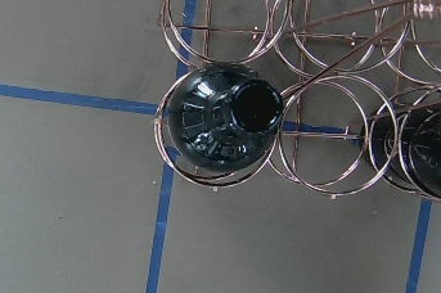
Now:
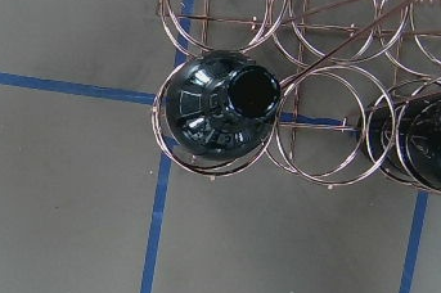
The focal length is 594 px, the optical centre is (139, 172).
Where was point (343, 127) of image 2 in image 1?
[346, 135]
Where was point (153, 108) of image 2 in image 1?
[156, 119]
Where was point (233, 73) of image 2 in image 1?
[235, 88]
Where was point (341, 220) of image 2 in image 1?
[344, 228]
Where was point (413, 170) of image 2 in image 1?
[416, 178]
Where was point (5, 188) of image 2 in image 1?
[9, 199]
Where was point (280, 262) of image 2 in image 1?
[284, 271]
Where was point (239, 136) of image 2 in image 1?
[242, 148]
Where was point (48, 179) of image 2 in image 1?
[51, 190]
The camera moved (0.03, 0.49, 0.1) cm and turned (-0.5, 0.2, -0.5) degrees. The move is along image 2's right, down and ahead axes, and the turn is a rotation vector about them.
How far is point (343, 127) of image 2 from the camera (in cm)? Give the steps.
Match in image 1: (346, 135)
Lens distortion: small
Corrected for the turn = (346, 135) rotated by (0.5, -0.2, 0.5) degrees = (344, 132)
Disparity in y = 132 - 127 = 5 px, too small to triangulate
Depth by eye ≈ 53.3 cm
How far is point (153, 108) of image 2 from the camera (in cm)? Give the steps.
Match in image 1: (156, 119)
Lens distortion: small
Corrected for the turn = (156, 119) rotated by (0.5, -0.2, 0.5) degrees = (154, 114)
Disparity in y = 114 - 108 = 6 px, too small to triangulate
Depth by eye ≈ 53.5 cm
